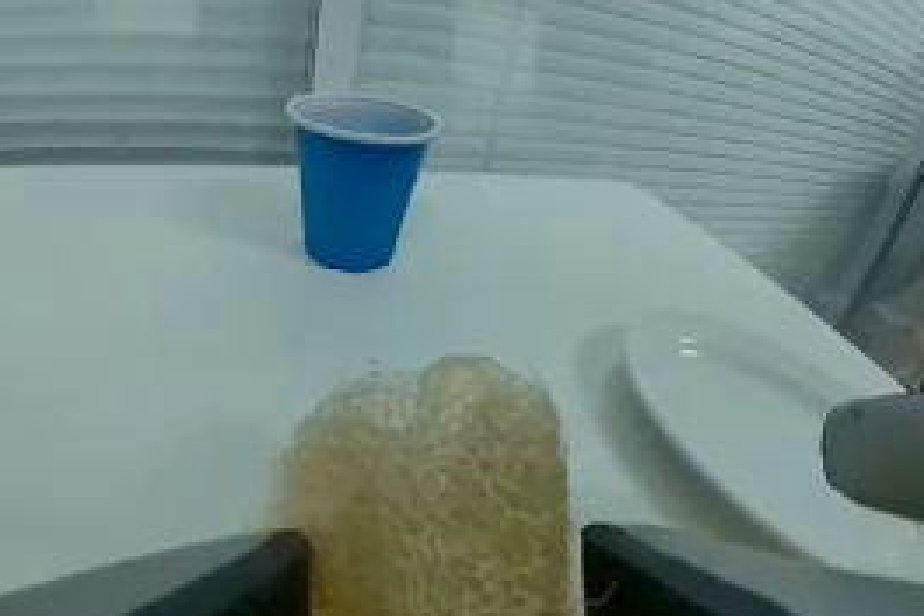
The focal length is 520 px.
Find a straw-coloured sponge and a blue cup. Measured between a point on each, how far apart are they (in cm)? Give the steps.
Straw-coloured sponge: at (425, 488), depth ~ 10.2 cm
Blue cup: at (362, 145), depth ~ 22.2 cm
Difference in the image plane ~ 10.1 cm
Depth difference = 22.2 - 10.2 = 12.0 cm
Straight-line distance = sqrt(difference in the image plane**2 + depth difference**2) = sqrt(10.1**2 + 12.0**2) = 15.7 cm
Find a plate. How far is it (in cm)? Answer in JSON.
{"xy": [736, 407], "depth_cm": 21.3}
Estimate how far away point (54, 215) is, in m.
0.256
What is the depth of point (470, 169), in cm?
50.9
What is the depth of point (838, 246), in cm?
86.4
